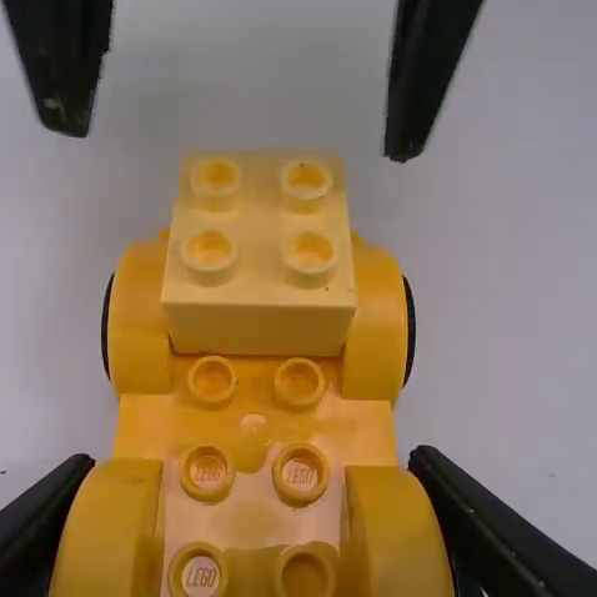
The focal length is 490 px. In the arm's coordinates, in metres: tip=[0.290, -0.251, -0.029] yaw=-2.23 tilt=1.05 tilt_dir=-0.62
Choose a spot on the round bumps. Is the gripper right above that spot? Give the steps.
Round bumps: pixel (301, 475)
Going straight down, the gripper lands at: (251, 478)
Offset right in the image ≈ 0.009 m
Offset up in the image ≈ -0.002 m
Image right, in the arm's axes = (cos(yaw), sin(yaw)) = (cos(-2.23), sin(-2.23)) = (-0.612, -0.790)
Image up, in the arm's axes = (-sin(yaw), cos(yaw)) = (0.790, -0.612)
Move = offset right × image right + offset up × image up = 0.009 × (-0.612, -0.790) + (-0.002) × (0.790, -0.612) = (-0.007, -0.006) m
New position = tip + move = (0.290, -0.251) + (-0.007, -0.006) = (0.283, -0.257) m
Length of the move = √((-0.007)² + (-0.006)²) = 0.009 m
Lined up (within 0.02 m)? 0.009 < 0.02, so yes
